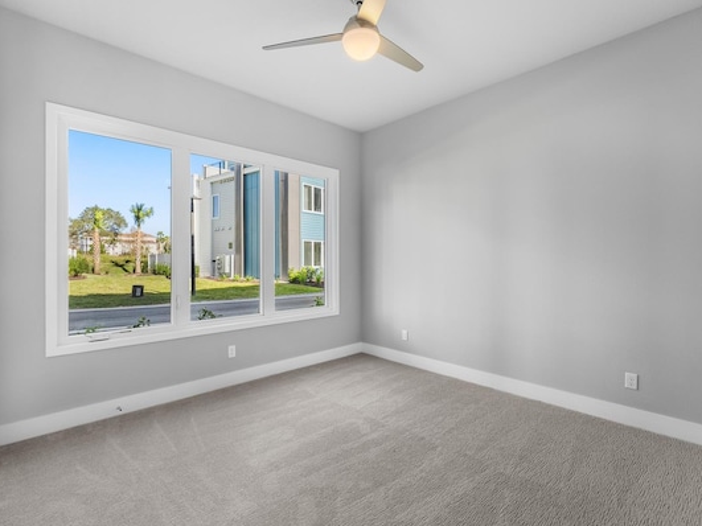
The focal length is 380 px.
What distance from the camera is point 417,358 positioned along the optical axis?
4.30 meters

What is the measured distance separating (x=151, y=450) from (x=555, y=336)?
10.3 ft

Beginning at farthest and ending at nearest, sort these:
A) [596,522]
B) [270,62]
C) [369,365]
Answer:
[369,365]
[270,62]
[596,522]

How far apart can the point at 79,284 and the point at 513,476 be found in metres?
3.29

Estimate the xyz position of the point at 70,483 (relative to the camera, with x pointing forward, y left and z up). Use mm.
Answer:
(2171, 1544, -1214)

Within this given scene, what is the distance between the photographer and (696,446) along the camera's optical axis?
8.07 ft

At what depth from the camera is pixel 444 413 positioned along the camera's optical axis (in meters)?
3.07

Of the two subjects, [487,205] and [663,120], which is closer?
[663,120]

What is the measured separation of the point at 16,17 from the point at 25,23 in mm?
50

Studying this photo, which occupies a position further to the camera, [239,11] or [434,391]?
[434,391]

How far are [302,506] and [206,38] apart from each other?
3.19m

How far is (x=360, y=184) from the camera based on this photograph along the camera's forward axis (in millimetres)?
4984

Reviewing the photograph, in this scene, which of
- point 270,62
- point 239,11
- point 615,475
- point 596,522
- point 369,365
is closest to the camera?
point 596,522

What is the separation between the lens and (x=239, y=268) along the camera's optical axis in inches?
159

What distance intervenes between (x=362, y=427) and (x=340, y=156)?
10.5ft

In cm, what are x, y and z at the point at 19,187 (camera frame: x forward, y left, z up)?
(265, 224, 52)

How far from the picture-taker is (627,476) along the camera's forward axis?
84.8 inches

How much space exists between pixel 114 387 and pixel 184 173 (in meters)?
1.87

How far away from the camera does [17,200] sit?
2648 millimetres

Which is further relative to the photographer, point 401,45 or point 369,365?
point 369,365

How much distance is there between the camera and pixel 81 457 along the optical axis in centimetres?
243

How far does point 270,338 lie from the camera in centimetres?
406

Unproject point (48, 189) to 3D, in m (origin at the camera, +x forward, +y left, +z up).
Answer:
(2.76, 2.13, 0.52)
